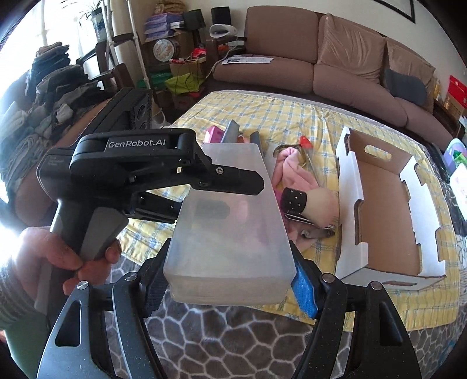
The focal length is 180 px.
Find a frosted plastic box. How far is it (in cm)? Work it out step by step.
Pixel: (230, 222)
Edges: (176, 224), (283, 224)
Span in pixels = 283 - 176 = 107 px
Physical span ≈ 7.1 cm
Distance = focal length × physical span / span in pixels = 180 × 7.1 / 107 = 11.9 cm
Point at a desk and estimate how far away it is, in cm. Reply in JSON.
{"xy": [292, 117], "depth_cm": 39.4}
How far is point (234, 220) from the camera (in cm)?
11.8
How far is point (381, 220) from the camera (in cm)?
20.2
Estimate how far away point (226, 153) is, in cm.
21.7
